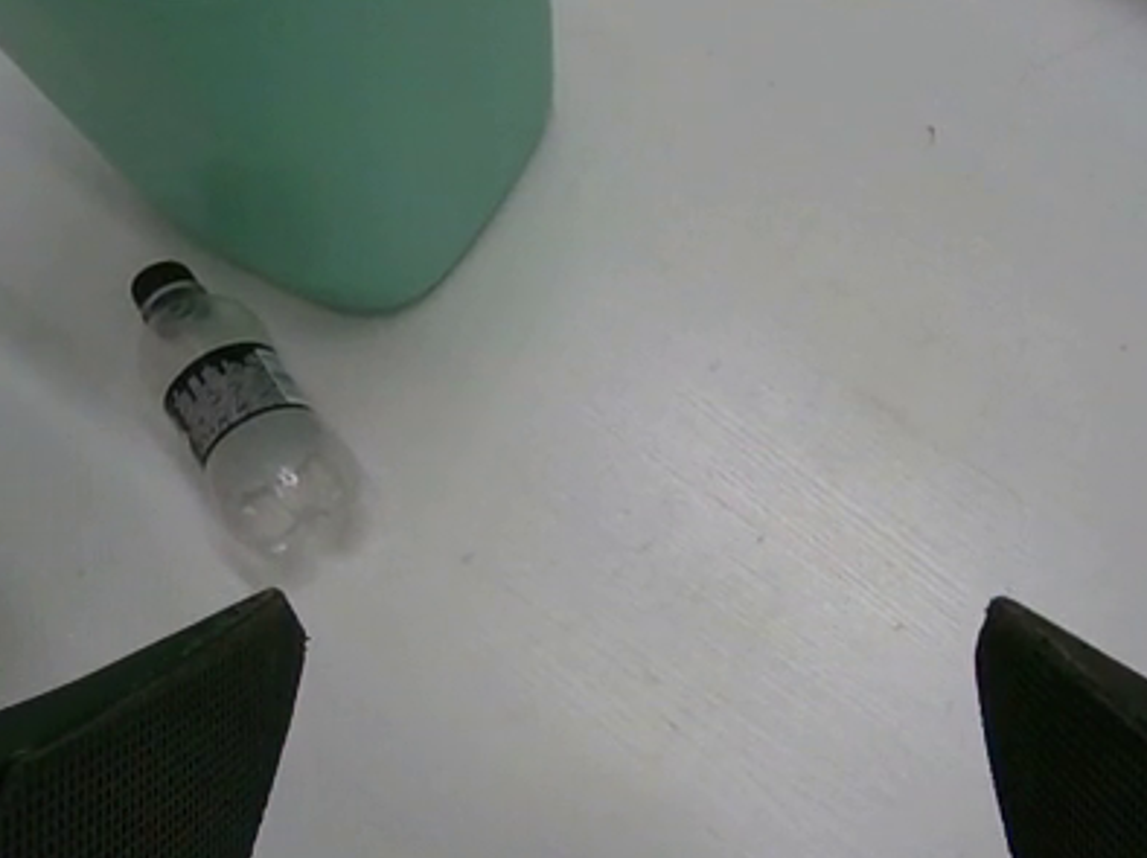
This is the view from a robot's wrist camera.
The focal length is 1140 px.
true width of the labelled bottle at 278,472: 2.0 inches
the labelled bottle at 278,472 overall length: 6.2 inches
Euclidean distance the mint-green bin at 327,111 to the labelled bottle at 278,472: 6.3 inches
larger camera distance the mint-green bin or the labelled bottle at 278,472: the labelled bottle
